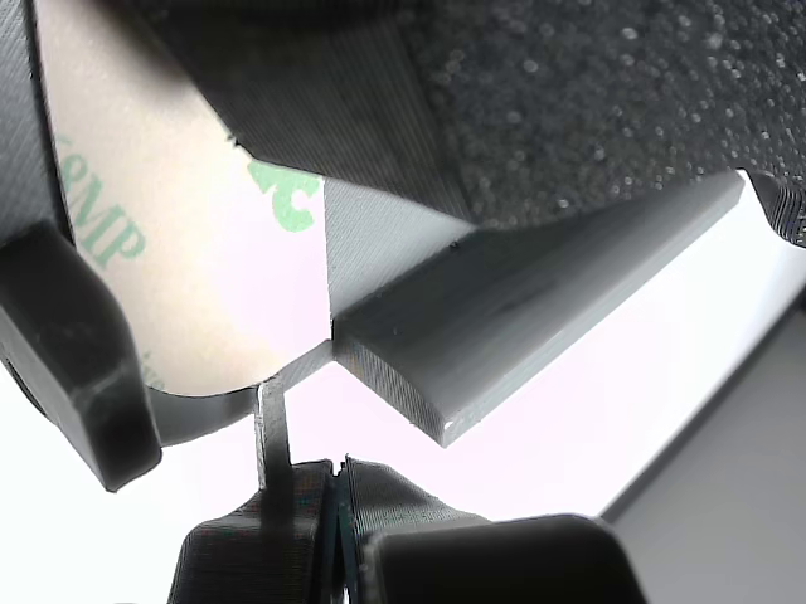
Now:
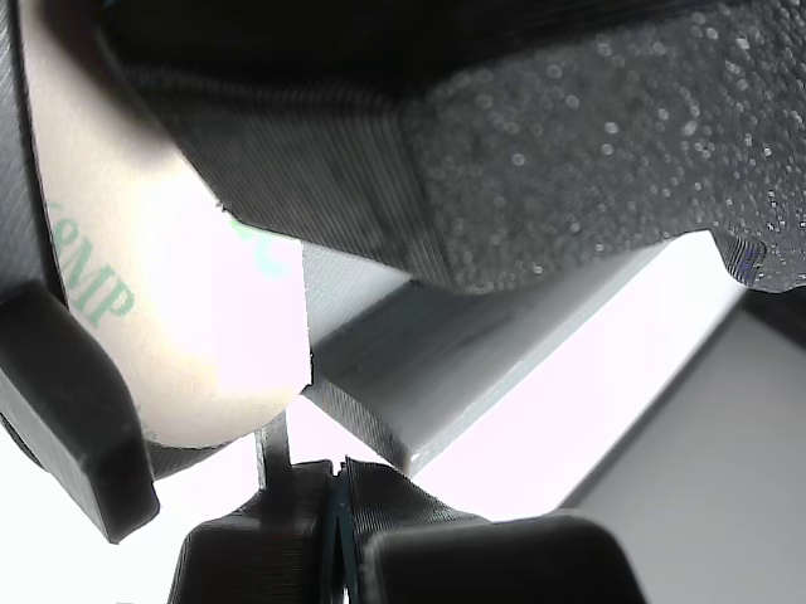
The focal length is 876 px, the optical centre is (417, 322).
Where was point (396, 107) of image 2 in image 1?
[391, 1]
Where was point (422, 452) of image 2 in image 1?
[456, 420]
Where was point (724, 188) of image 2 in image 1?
[759, 117]
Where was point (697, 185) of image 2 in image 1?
[728, 111]
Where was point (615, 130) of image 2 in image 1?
[633, 36]
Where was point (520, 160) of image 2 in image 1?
[532, 67]
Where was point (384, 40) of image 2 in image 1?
out of view
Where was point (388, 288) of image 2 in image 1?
[426, 253]
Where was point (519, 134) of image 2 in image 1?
[527, 34]
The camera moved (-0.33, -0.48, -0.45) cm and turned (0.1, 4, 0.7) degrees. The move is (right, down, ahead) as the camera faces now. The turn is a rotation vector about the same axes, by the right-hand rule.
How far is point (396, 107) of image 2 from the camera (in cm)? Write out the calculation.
Same point in image 1: (391, 1)
Lens distortion: too large to triangulate
Depth by eye: about 4.6 cm
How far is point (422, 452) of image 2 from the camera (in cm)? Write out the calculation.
Same point in image 1: (456, 420)
Lens distortion: small
Without the rotation = (456, 420) rotated by (-0.1, -4, -0.7) degrees = (396, 421)
Parallax in y = 421 - 452 = -31 px
Pixels from centre = 421 - 322 = 99 px
Depth = (focal length * move down - pixels from centre * move ahead) / parallax = (876 * (-0.48) - 99 * (-0.45)) / (-31) = (-420.48 - (-44.55)) / (-31) = -375.93 / (-31) = 12.1 cm
